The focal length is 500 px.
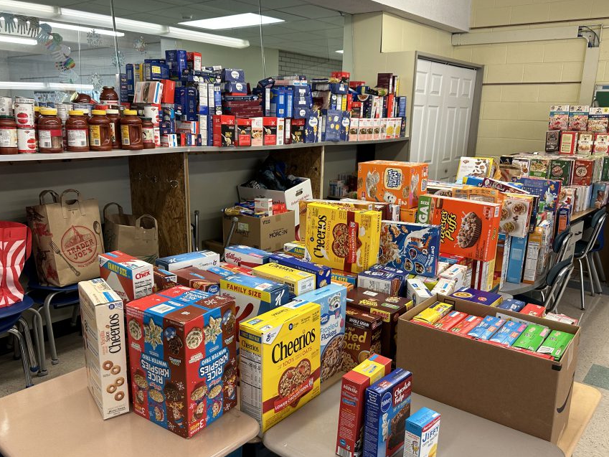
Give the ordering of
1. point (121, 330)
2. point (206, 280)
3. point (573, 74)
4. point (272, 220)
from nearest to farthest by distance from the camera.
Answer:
point (121, 330) → point (206, 280) → point (272, 220) → point (573, 74)

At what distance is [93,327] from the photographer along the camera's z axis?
1.41m

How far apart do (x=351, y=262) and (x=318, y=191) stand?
2558 mm

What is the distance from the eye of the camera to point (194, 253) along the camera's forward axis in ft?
6.60

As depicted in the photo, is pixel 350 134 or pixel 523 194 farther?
pixel 350 134

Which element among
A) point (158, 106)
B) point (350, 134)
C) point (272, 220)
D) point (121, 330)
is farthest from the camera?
point (350, 134)

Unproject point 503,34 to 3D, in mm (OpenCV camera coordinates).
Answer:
(2604, -2529, 6538)

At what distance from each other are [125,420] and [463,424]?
1.02 metres

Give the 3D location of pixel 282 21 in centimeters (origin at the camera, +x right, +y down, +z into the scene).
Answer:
(-22, -207, 501)

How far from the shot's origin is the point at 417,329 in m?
1.63

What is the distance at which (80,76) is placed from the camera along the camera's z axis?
346 cm

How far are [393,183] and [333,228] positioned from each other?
92cm

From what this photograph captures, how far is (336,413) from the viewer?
1.54 meters

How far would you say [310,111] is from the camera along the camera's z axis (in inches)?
170

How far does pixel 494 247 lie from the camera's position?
8.67 feet

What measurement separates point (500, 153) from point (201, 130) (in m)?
4.84

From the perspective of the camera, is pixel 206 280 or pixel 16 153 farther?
pixel 16 153

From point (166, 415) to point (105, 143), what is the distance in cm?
206

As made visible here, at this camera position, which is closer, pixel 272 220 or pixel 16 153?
pixel 16 153

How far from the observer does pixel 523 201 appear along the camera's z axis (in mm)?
2876

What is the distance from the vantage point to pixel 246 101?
381 centimetres

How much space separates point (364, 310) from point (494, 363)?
53 cm

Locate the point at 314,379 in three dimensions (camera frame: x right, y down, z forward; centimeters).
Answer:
(3, 49, 161)
